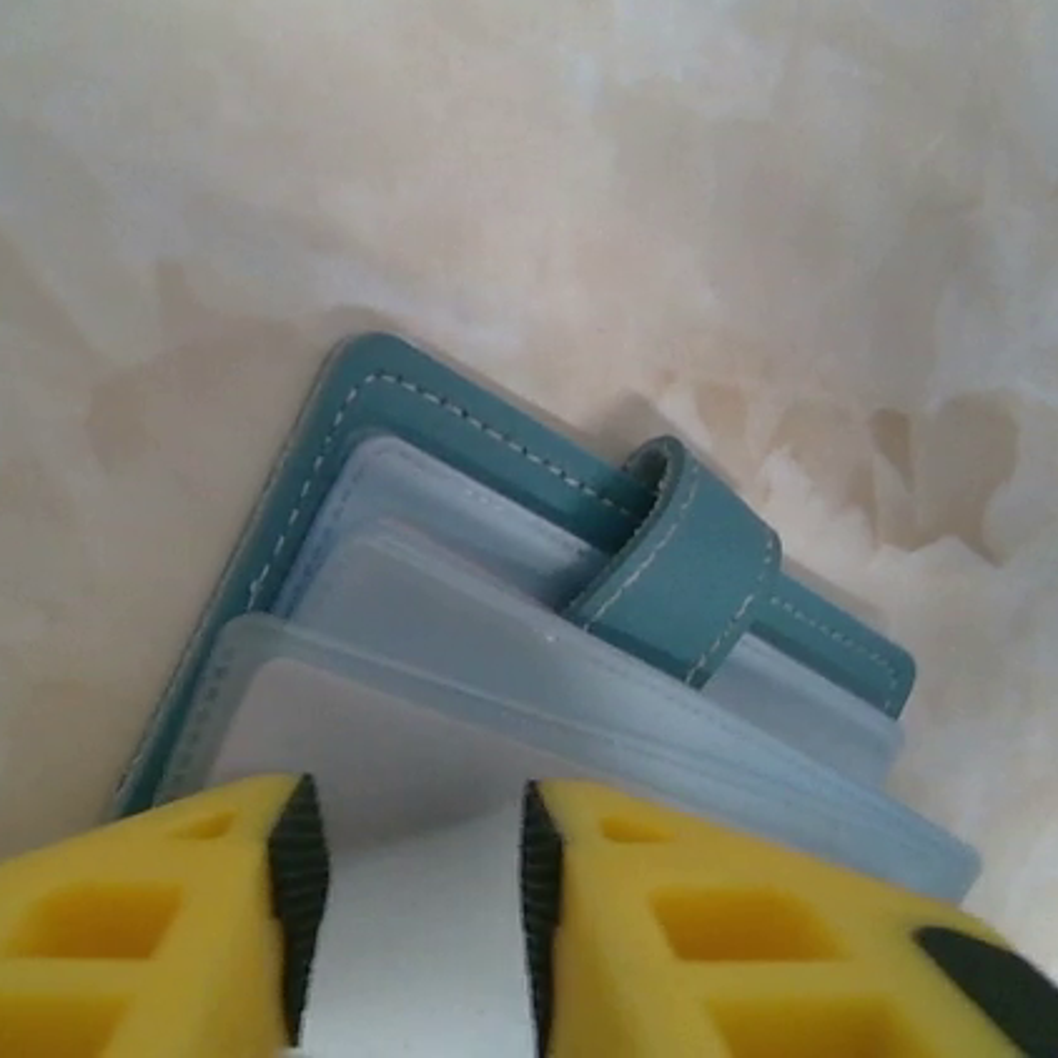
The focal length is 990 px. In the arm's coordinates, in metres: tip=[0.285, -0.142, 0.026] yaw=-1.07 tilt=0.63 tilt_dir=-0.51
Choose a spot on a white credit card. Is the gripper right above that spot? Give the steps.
White credit card: pixel (404, 958)
Where the gripper would land: (347, 769)
Error right in the image ≈ 0.008 m
Error up in the image ≈ -0.026 m
Image right, in the arm's axes = (cos(yaw), sin(yaw)) = (cos(-1.07), sin(-1.07)) = (0.480, -0.877)
Image up, in the arm's axes = (-sin(yaw), cos(yaw)) = (0.877, 0.480)
Move = error right · image right + error up · image up = 0.008 · (0.480, -0.877) + (-0.026) · (0.877, 0.480) = (-0.019, -0.019) m
Goal = tip + move = (0.285, -0.142) + (-0.019, -0.019) = (0.266, -0.161) m
Distance to move = √((-0.019)² + (-0.019)²) = 0.027 m
Lined up (within 0.02 m)? 0.027 ≥ 0.02, so no
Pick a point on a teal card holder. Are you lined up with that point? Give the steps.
Teal card holder: pixel (374, 412)
Where the gripper would land: (347, 769)
Error right in the image ≈ 0.003 m
Error up in the image ≈ 0.038 m
Image right, in the arm's axes = (cos(yaw), sin(yaw)) = (cos(-1.07), sin(-1.07)) = (0.480, -0.877)
Image up, in the arm's axes = (-sin(yaw), cos(yaw)) = (0.877, 0.480)
Move = error right · image right + error up · image up = 0.003 · (0.480, -0.877) + 0.038 · (0.877, 0.480) = (0.035, 0.016) m
Goal = tip + move = (0.285, -0.142) + (0.035, 0.016) = (0.320, -0.126) m
Distance to move = √(0.035² + 0.016²) = 0.038 m
Lined up (within 0.02 m)? 0.038 ≥ 0.02, so no
